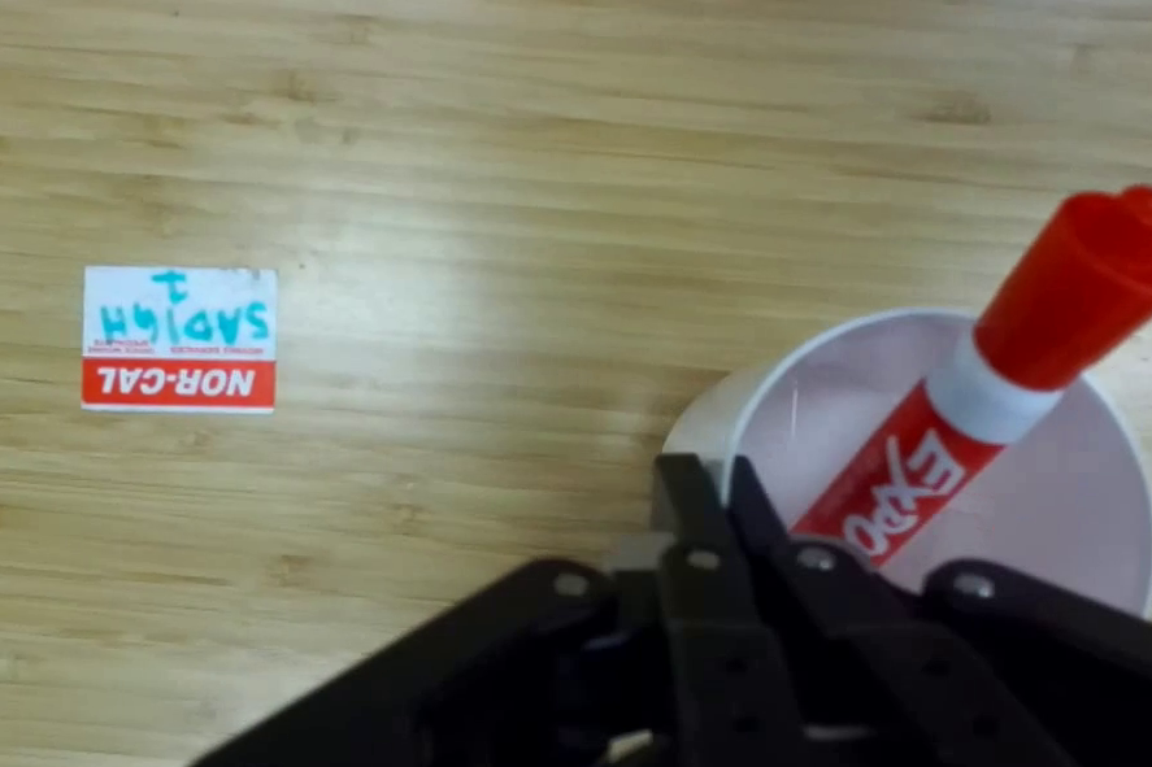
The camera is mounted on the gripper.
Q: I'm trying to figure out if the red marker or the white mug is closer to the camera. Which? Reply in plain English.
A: Pretty sure it's the red marker.
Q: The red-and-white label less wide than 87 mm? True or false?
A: true
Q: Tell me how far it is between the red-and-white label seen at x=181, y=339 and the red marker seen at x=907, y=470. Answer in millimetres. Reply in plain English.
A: Best guess: 184 mm.
